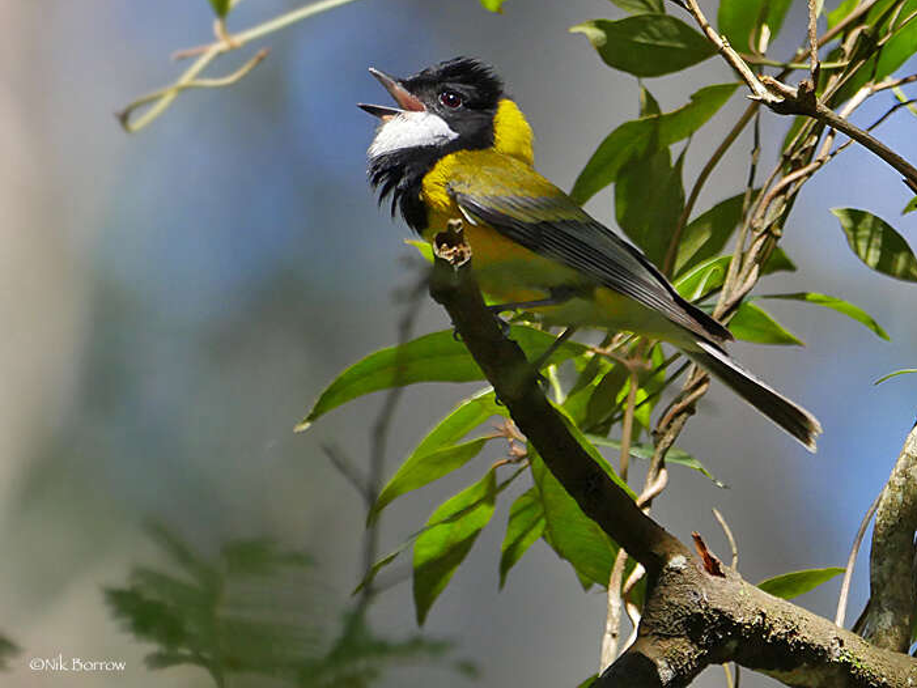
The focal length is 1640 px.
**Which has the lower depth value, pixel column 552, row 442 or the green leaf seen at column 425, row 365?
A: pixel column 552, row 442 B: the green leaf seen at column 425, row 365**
A: pixel column 552, row 442

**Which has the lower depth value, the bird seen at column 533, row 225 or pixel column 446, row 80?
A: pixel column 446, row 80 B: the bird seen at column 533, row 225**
B: the bird seen at column 533, row 225

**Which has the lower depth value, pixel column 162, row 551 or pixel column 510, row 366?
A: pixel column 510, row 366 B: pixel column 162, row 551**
B: pixel column 162, row 551

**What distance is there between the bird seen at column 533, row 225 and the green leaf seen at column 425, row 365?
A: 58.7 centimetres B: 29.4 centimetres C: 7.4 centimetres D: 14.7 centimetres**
C: 7.4 centimetres

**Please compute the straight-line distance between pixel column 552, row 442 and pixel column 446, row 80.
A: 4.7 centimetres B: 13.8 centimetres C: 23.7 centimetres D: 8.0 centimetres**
C: 23.7 centimetres

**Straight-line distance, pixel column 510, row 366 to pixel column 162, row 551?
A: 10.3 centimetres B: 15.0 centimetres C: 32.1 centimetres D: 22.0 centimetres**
A: 10.3 centimetres

